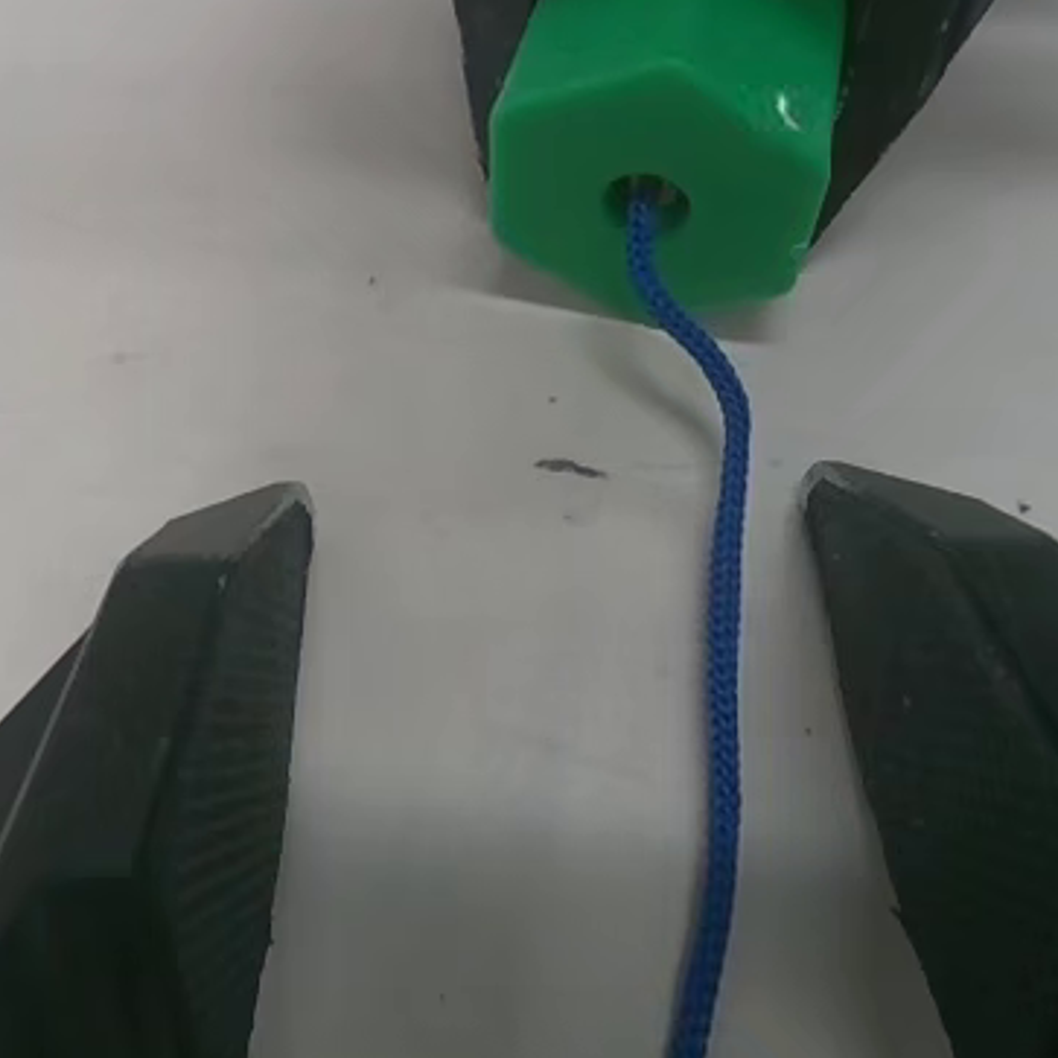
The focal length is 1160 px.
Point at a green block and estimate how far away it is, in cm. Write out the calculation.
Location: (686, 30)
Endpoints: (511, 72), (836, 107)
Span in pixels = √((836 − 511)² + (107 − 72)²) = 327 px
Real span ≈ 2.7 cm
Distance = focal length × real span / span in pixels = 1160 × 2.7 / 327 = 9.6 cm
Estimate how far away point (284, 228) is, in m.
0.122
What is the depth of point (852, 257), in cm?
11.6
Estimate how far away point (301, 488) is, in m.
0.101
